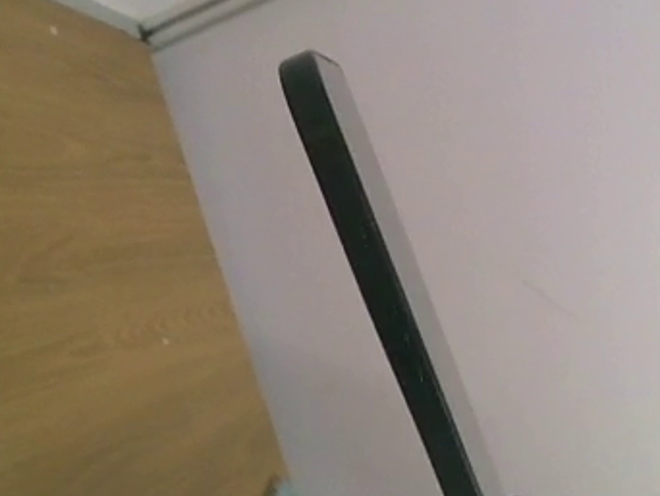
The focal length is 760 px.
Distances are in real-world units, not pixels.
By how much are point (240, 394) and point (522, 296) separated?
0.307 metres

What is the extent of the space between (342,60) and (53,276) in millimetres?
418

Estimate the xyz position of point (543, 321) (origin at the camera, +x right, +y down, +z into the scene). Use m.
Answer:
(0.222, 0.077, 0.782)

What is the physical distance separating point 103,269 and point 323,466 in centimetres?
37.9

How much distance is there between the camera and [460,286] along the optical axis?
2.630 ft

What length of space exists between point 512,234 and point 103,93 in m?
0.424

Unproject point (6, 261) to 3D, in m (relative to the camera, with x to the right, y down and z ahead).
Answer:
(-0.212, 0.009, 0.497)

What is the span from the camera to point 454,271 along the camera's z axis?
2.634ft

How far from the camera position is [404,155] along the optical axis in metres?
0.811

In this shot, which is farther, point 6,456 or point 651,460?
point 651,460

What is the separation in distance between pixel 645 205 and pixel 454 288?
0.208 meters

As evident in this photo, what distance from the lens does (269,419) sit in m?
0.799

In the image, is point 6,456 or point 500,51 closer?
point 6,456

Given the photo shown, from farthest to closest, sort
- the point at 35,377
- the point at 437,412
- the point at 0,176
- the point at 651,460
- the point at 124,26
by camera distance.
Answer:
the point at 124,26 > the point at 651,460 > the point at 0,176 > the point at 35,377 > the point at 437,412

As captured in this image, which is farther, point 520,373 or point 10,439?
point 520,373

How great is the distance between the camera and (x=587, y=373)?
773 millimetres

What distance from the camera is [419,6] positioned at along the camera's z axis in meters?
0.800

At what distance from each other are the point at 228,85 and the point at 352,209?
74.8 centimetres

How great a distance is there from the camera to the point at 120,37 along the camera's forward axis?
765 mm

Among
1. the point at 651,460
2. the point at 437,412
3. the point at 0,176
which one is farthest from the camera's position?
the point at 651,460

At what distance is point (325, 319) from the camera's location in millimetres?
838

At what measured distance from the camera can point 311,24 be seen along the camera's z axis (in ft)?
2.724

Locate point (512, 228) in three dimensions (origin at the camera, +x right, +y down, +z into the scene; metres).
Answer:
(0.189, -0.020, 0.786)
